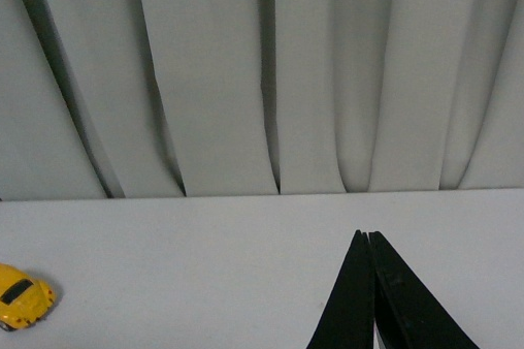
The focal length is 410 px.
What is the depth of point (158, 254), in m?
0.477
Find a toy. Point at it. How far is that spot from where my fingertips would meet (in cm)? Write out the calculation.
Where the fingertips would meet: pixel (350, 238), depth ≈ 10.0 cm
Toy: pixel (21, 298), depth ≈ 38.8 cm
Forward = object depth − fingertip depth = 38.8 − 10.0 = 28.8 cm
Right of the fingertips ≈ -29.1 cm
Down from the fingertips ≈ 12.3 cm
Distance = √(forward² + right² + down²) = √(28.8² + (-29.1)² + 12.3²) = 42.7 cm
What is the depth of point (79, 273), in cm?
45.4
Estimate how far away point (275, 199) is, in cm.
56.0
